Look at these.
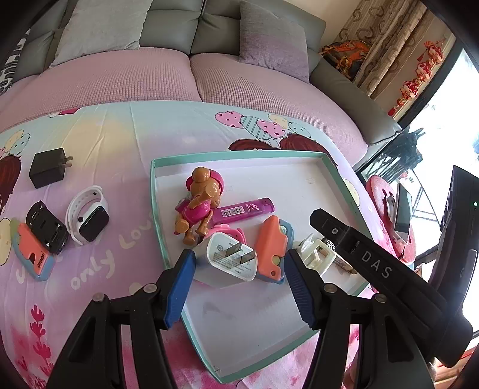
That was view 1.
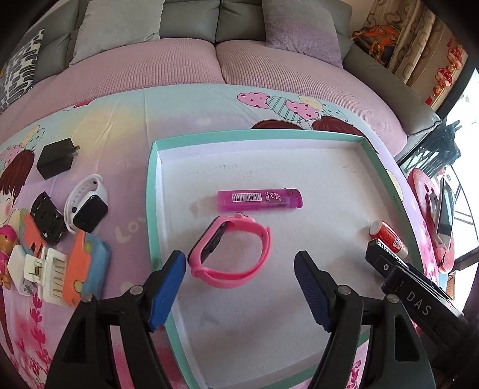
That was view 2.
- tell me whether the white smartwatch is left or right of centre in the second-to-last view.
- Left
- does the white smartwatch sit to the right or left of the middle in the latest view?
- Left
